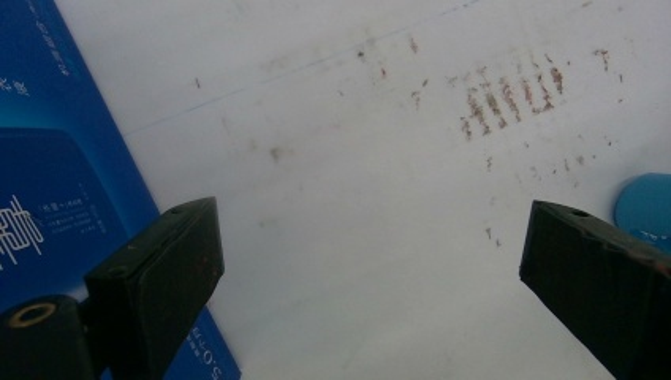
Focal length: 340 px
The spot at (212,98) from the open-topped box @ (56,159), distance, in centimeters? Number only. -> 8.4
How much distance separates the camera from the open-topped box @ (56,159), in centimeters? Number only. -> 13.5
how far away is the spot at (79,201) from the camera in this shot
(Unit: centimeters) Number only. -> 13.8
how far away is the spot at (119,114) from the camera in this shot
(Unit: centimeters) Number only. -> 19.3
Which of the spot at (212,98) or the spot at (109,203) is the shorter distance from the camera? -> spot at (109,203)
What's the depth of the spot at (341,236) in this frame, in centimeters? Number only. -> 21.7
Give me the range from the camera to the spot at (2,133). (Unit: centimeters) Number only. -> 11.5
